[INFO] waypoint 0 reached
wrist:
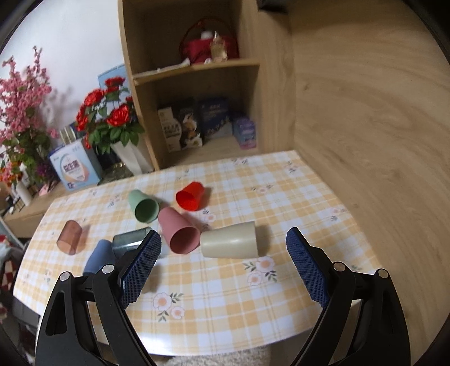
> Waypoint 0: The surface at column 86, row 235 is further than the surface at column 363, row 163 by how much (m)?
About 0.108 meters.
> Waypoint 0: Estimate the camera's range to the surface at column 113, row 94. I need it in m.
About 0.433 meters.
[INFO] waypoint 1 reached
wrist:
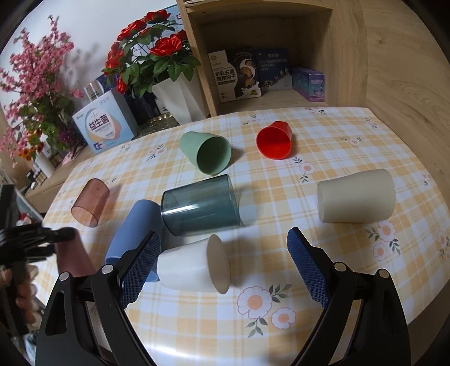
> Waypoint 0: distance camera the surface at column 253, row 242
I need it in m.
About 0.285 meters.
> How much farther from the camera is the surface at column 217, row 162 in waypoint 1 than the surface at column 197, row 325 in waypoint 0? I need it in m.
0.102 meters.
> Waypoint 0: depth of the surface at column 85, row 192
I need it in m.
About 0.606 meters.
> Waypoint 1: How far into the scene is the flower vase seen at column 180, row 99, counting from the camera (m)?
About 0.465 meters.
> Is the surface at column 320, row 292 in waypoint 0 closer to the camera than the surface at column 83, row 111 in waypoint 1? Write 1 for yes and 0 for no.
1
